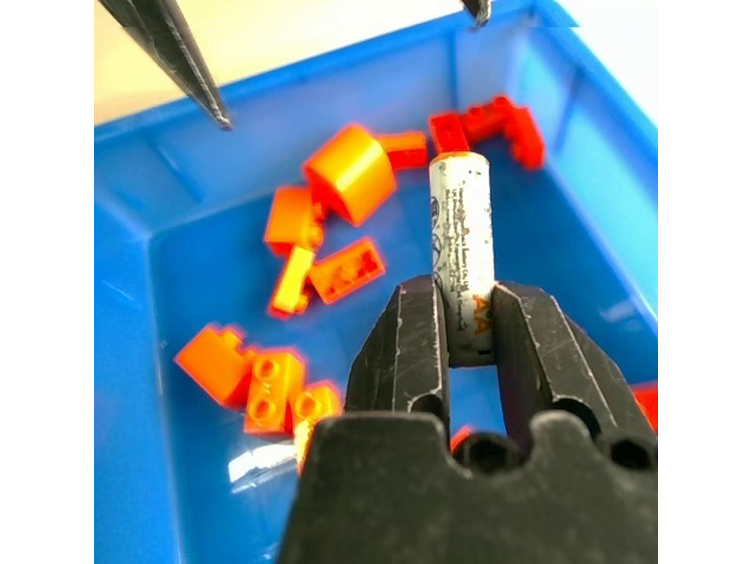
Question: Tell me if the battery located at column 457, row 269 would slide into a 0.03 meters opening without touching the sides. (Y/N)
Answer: Y.

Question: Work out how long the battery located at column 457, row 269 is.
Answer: 0.047 meters.

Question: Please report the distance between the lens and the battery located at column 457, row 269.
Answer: 0.100 meters.

